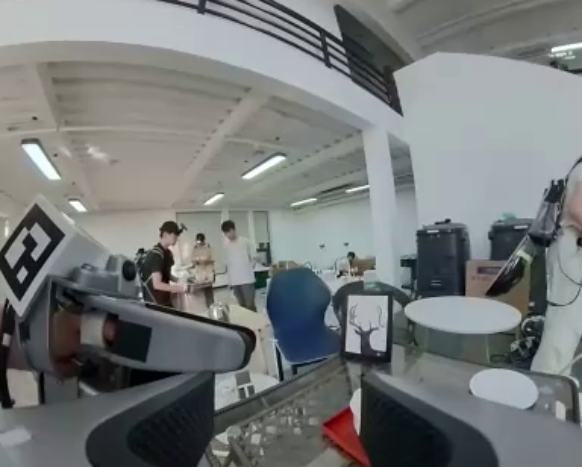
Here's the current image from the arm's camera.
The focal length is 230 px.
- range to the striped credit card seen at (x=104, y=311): Not in the image
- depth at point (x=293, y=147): 12.1 feet
